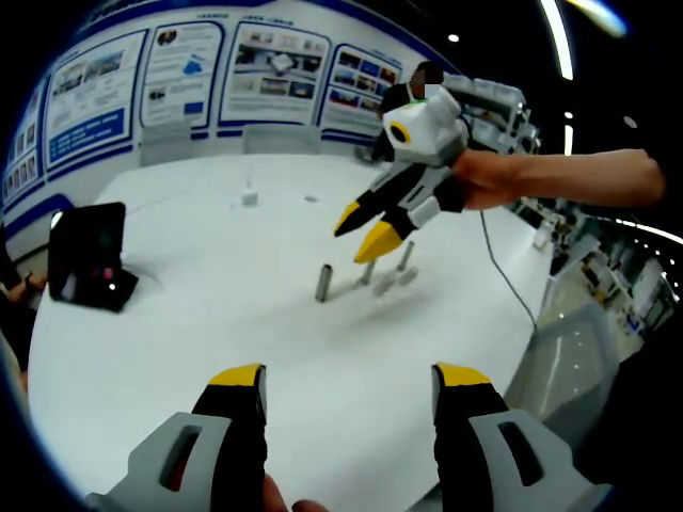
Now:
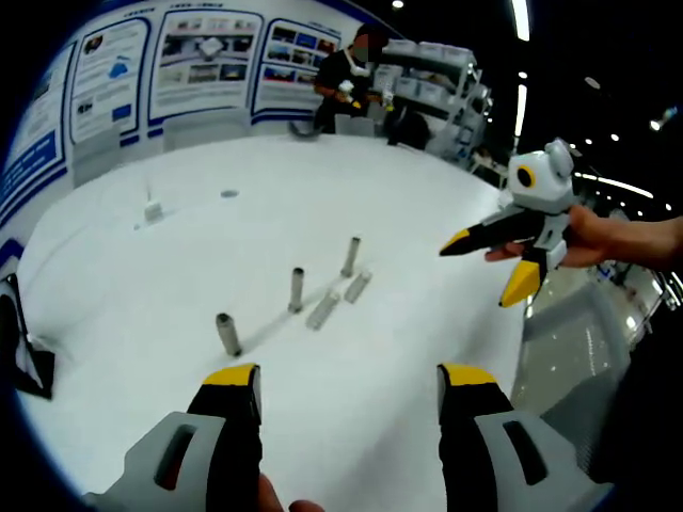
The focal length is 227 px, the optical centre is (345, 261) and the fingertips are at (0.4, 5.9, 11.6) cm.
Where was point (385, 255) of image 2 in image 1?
[435, 259]
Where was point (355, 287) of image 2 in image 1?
[406, 278]
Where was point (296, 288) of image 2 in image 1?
[368, 268]
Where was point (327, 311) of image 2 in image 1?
[385, 288]
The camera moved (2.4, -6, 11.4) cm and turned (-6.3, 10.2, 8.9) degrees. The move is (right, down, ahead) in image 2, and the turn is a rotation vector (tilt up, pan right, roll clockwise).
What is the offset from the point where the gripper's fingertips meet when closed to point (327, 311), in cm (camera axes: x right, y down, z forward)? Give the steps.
In image 1: (385, 288)
Lens distortion: small
Without the rotation = (385, 288) rotated by (6.3, -10.2, -8.9) degrees = (346, 259)
Parallax in y = 259 - 311 = -52 px
Pixels from centre = 259 - 261 = -2 px
Depth = (focal length * move down - pixels from centre * move ahead) / parallax = (227 * (-6) - (-2) * 11.4) / (-52) = (-1362 - (-22.8)) / (-52) = -1339.2 / (-52) = 25.8 cm
Right of the camera = (x - centre x) * depth / focal length = (327 - 345) * 25.8 / 227 = -2.0 cm
Down from the camera = (y - centre y) * depth / focal length = (311 - 261) * 25.8 / 227 = 5.7 cm
From the fingertips = (right, down, depth) - fingertips = (-2.0, 5.7, 25.8) - (0.4, 5.9, 11.6) = (-2.4, -0.2, 14.2) cm
Between the fingers? no
